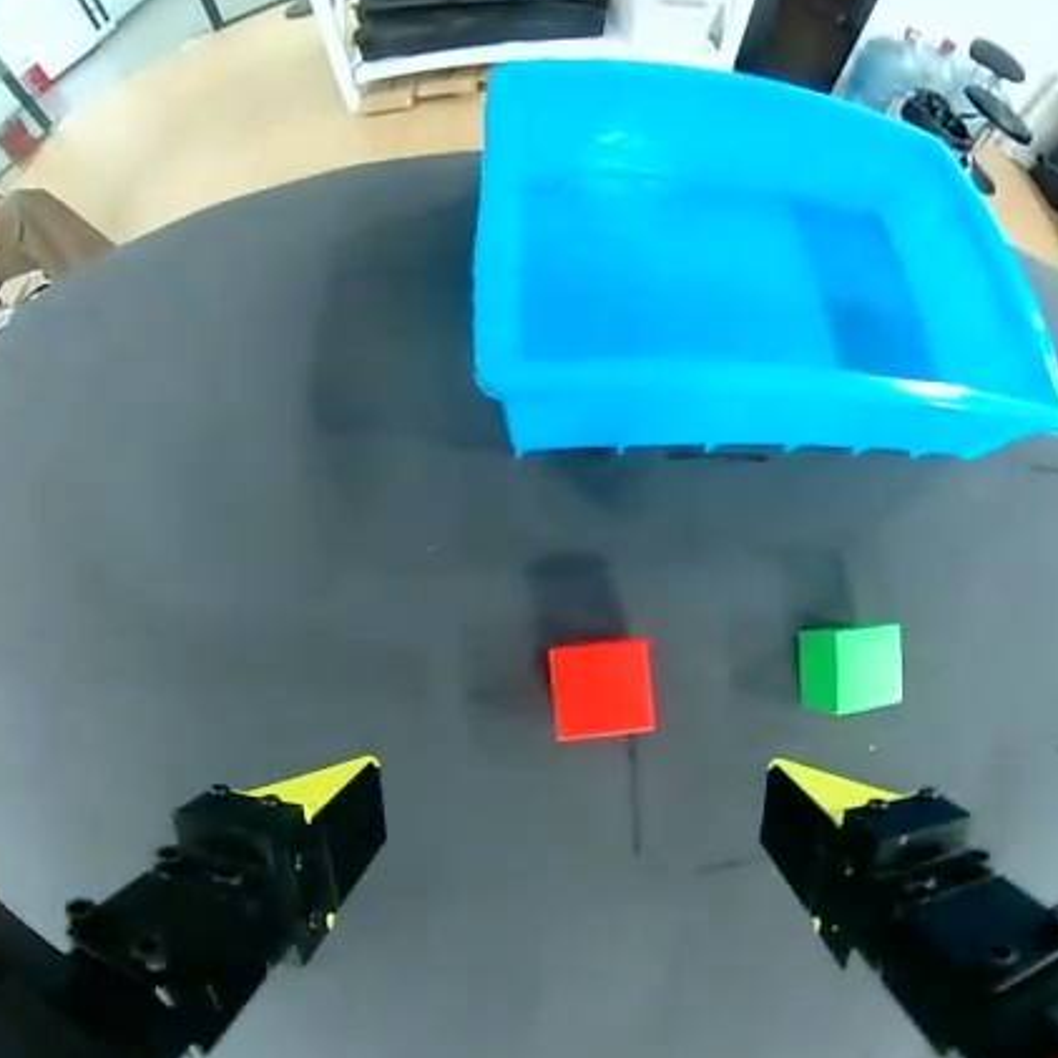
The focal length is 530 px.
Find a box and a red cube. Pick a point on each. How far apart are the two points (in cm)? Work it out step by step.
Box: at (747, 415), depth ≈ 15.8 cm
Red cube: at (599, 689), depth ≈ 15.8 cm
Offset across the image ≈ 9.8 cm
Depth offset = 15.8 - 15.8 = 0.0 cm
Total distance = √(offset across the image² + depth offset²) = √(9.8² + 0.0²) = 9.8 cm
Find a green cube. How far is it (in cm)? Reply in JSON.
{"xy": [848, 667], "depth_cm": 16.0}
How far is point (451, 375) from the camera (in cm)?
19.6
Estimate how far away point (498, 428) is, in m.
0.194
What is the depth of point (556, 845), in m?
0.177
